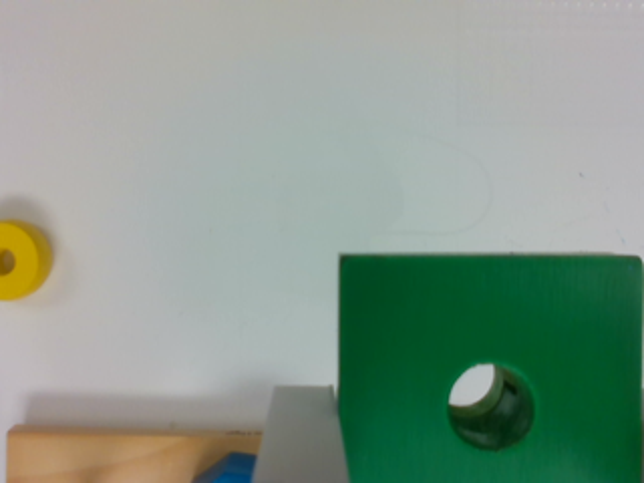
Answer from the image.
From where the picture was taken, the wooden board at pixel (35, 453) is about 36 centimetres away.
